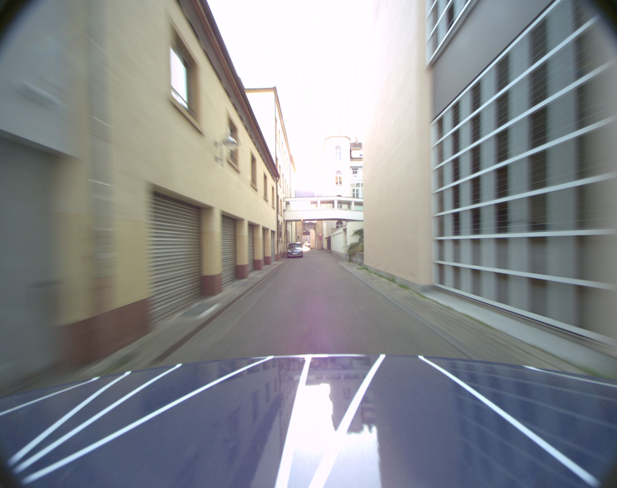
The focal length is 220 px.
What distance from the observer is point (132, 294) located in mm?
3746

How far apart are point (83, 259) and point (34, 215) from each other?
686mm

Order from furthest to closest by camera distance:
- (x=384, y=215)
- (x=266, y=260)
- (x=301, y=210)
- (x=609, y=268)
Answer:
(x=301, y=210) → (x=266, y=260) → (x=384, y=215) → (x=609, y=268)

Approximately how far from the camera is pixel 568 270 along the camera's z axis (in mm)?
2690

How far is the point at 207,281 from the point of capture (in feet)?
22.5

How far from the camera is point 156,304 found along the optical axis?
16.1 feet

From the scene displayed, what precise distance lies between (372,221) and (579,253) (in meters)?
7.50

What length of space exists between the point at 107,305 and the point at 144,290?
0.73 metres

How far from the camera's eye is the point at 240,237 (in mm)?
10257

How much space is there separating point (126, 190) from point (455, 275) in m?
6.72

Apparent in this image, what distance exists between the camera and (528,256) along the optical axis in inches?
129

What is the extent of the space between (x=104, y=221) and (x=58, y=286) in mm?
1022

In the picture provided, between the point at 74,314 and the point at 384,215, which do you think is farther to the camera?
the point at 384,215

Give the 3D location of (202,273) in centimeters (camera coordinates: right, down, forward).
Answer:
(-341, 87, 689)

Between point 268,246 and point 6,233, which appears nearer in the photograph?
point 6,233

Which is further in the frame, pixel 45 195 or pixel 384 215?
pixel 384 215

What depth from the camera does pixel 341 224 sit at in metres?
38.6

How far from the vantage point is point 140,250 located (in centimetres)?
392

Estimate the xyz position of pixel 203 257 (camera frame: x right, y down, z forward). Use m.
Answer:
(-3.37, 0.36, 6.88)

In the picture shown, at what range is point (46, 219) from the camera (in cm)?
269

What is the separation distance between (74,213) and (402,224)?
708 centimetres

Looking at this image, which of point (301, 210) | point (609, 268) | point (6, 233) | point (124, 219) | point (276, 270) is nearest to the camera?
point (609, 268)

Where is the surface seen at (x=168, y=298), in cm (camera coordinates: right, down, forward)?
(-347, 129, 534)
